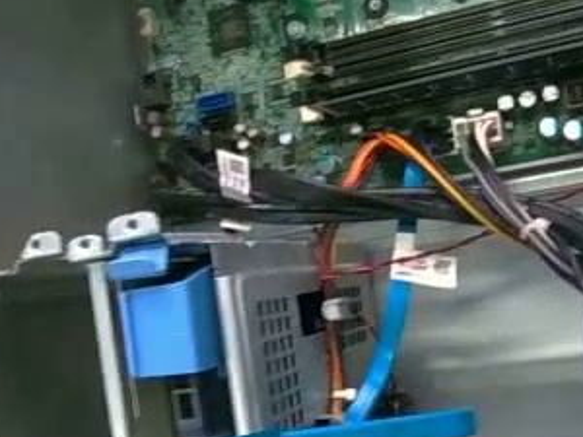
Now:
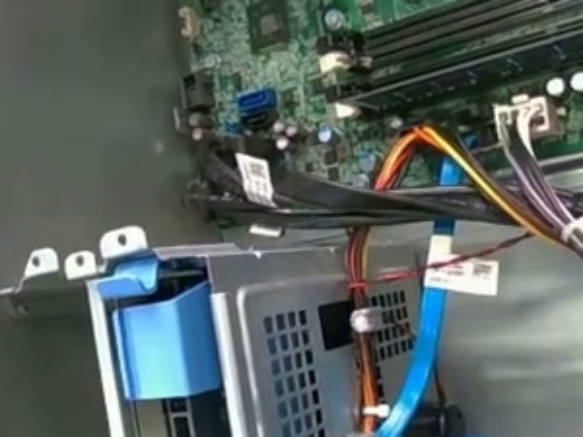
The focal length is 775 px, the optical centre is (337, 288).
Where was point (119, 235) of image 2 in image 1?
[129, 220]
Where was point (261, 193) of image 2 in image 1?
[237, 188]
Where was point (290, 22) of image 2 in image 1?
[252, 29]
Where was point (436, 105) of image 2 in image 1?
[392, 115]
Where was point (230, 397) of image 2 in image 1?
[232, 374]
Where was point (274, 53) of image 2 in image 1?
[236, 58]
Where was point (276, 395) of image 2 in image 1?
[267, 375]
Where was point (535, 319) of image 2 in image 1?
[475, 314]
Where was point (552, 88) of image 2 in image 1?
[502, 104]
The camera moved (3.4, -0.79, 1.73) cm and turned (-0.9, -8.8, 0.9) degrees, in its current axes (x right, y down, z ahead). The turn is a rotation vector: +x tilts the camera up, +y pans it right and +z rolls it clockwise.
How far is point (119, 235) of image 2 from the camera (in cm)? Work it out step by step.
Match in image 1: (129, 220)
Lens distortion: small
Corrected for the turn = (129, 220) rotated by (0.9, 8.8, -0.9) degrees = (251, 212)
Parallax in x = 251 - 119 = 132 px
Pixels from centre = 251 - 337 = -86 px
Depth = (focal length * move right - pixels from centre * move ahead) / parallax = (775 * 3.4 - (-86) * 1.73) / 132 = (2635 - (-148.78)) / 132 = 2783.78 / 132 = 21.1 cm
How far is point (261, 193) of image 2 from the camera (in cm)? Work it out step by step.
Match in image 1: (237, 188)
Lens distortion: small
Corrected for the turn = (237, 188) rotated by (0.9, 8.8, -0.9) degrees = (355, 177)
Parallax in x = 355 - 261 = 94 px
Pixels from centre = 355 - 337 = 18 px
Depth = (focal length * move right - pixels from centre * move ahead) / parallax = (775 * 3.4 - 18 * 1.73) / 94 = (2635 - 31.14) / 94 = 2603.86 / 94 = 27.7 cm
